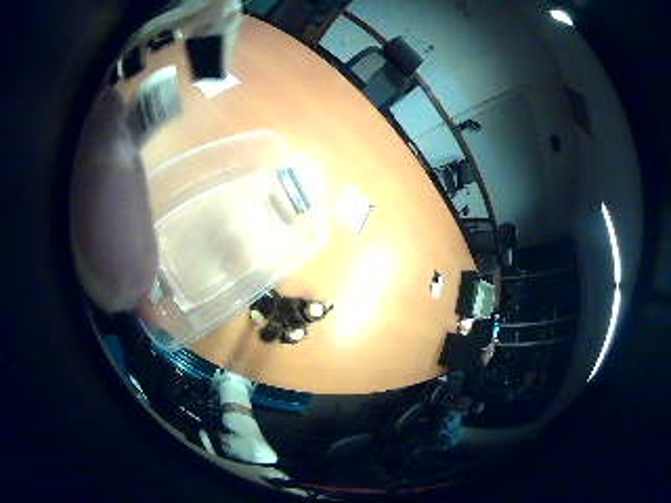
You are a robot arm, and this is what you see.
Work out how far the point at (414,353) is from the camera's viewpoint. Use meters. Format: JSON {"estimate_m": 0.673}
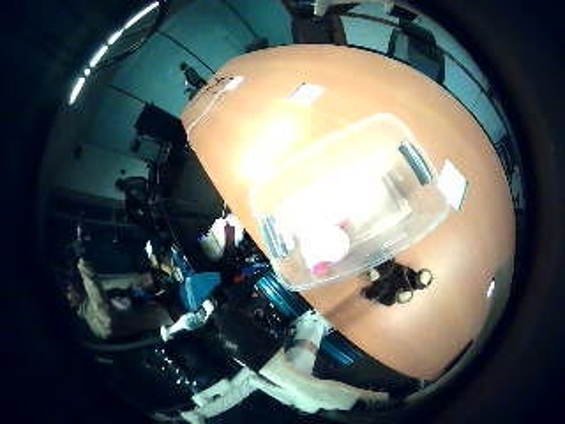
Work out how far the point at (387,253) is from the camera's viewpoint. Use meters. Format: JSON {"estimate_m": 0.211}
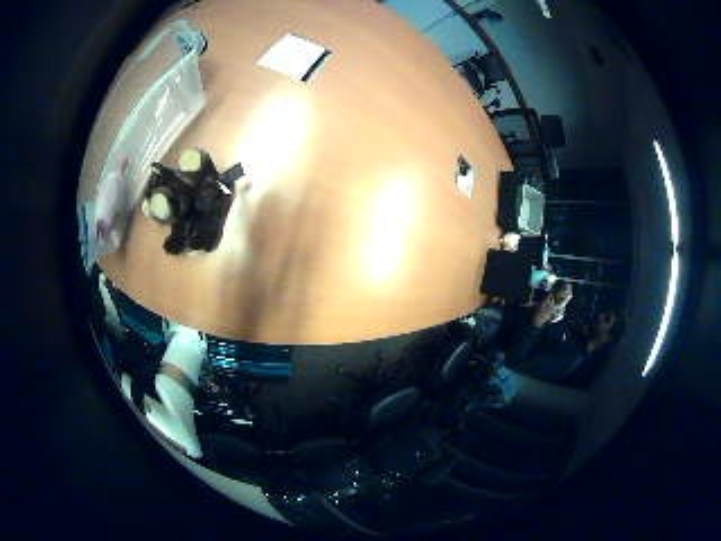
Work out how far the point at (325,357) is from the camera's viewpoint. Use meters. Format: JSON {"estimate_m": 1.176}
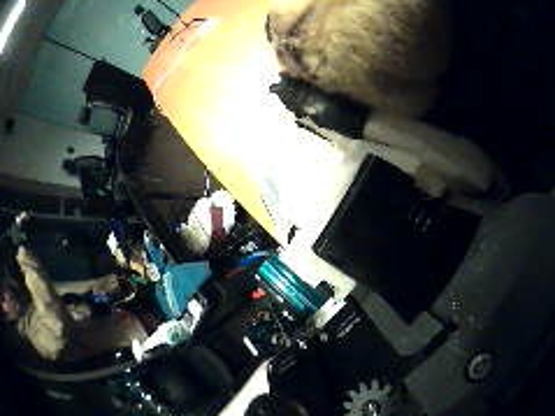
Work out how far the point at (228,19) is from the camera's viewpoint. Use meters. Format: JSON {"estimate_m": 0.636}
